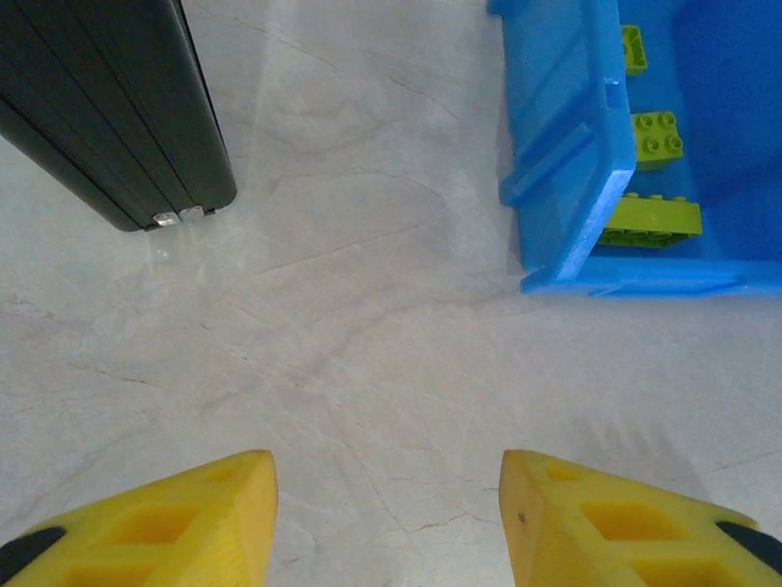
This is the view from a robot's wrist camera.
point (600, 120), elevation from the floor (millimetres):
108
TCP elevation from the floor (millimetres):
171
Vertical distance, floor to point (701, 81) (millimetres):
20
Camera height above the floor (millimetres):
267
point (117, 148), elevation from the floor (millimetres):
100
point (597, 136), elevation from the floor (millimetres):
105
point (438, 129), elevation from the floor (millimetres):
0
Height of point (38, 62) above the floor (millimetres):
145
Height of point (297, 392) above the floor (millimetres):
0
